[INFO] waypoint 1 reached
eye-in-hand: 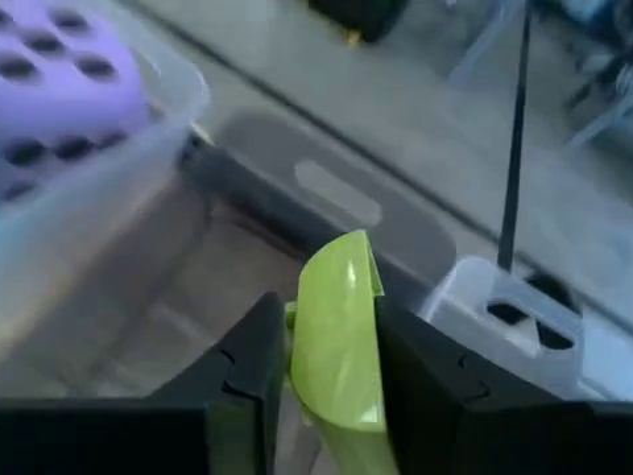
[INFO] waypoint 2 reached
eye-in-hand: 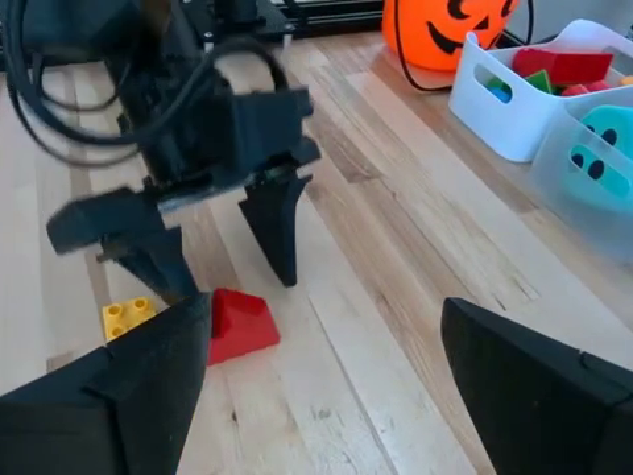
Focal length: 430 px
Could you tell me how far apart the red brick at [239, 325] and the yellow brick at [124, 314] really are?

About 2.9 inches.

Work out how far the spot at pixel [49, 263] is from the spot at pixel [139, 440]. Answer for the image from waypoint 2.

About 11.5 inches.

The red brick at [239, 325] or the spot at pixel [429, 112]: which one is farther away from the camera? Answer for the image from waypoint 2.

The spot at pixel [429, 112].

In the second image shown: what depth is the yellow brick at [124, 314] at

About 10.4 inches.

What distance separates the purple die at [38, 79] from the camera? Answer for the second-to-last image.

About 6.7 inches.

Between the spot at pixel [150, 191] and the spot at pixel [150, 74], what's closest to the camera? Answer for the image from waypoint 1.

The spot at pixel [150, 74].

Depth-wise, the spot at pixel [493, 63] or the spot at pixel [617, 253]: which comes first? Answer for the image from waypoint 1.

The spot at pixel [617, 253].

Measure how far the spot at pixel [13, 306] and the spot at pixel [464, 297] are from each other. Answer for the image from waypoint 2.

About 12.8 inches.

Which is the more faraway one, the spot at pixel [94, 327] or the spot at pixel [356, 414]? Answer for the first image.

The spot at pixel [94, 327].

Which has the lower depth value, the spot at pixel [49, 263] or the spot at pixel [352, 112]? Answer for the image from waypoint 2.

The spot at pixel [49, 263].

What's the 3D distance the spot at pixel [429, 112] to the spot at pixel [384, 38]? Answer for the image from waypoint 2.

About 6.3 inches.

